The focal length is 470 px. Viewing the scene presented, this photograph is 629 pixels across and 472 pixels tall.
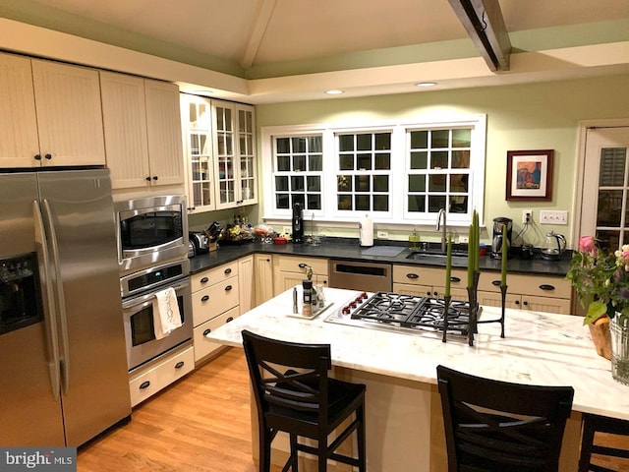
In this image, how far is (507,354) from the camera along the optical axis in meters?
2.02

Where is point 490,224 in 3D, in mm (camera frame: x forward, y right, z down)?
(4336, 1616, -104)

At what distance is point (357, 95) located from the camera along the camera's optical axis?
4.59 metres

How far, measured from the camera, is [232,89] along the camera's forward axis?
13.8 ft

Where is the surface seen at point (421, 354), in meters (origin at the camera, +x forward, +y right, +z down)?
(2.03, 0.46, 0.51)

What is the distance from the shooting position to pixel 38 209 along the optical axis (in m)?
2.51

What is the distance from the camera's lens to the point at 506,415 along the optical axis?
2.01 m

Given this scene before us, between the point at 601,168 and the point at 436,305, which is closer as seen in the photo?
the point at 436,305

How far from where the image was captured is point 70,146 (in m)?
2.84

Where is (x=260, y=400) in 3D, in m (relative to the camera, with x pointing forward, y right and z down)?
(2.09, -0.24, 0.73)

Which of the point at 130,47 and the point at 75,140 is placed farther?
the point at 130,47

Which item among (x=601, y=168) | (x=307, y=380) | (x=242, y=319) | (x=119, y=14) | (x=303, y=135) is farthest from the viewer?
(x=303, y=135)

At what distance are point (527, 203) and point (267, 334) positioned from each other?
2.93m

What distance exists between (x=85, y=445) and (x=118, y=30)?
9.11 feet

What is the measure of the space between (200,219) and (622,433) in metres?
3.84

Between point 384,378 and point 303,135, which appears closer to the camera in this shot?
point 384,378

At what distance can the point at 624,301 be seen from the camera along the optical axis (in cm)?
166

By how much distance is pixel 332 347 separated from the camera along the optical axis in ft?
6.97

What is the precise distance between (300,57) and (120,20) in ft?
5.49

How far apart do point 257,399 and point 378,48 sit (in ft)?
10.5

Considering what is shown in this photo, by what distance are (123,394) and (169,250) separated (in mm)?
1053

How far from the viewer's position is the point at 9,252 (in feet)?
7.91

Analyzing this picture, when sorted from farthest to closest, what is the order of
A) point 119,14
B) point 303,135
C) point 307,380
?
point 303,135, point 119,14, point 307,380
